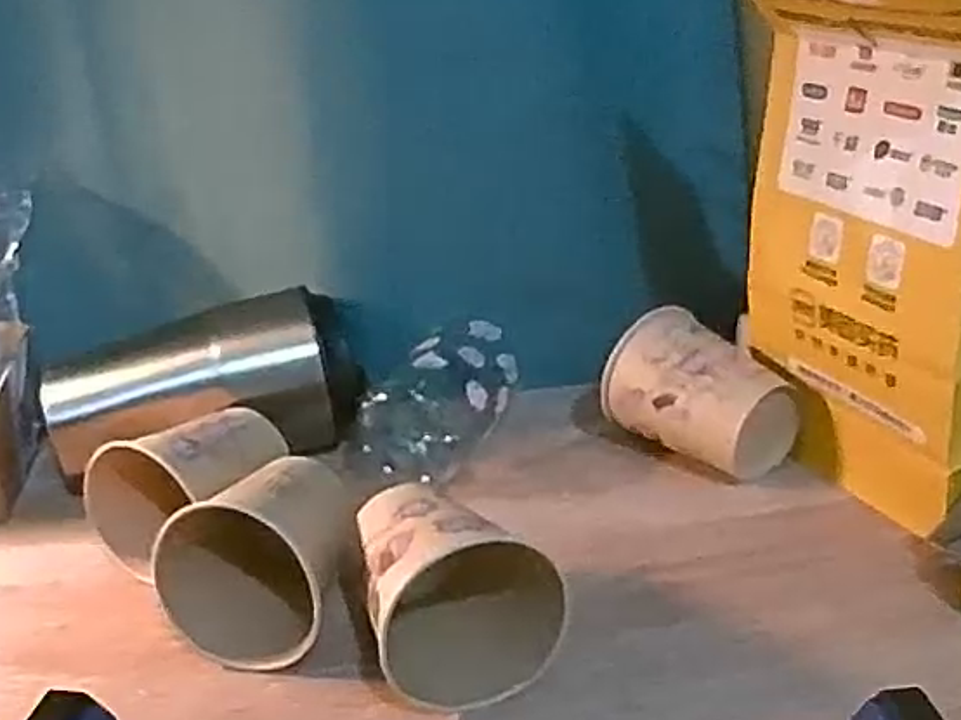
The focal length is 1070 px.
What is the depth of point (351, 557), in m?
0.435
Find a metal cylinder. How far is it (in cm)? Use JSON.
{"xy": [271, 356], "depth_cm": 53.8}
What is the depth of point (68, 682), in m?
0.406
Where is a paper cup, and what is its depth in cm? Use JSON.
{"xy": [464, 599], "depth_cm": 41.3}
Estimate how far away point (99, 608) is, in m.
0.455
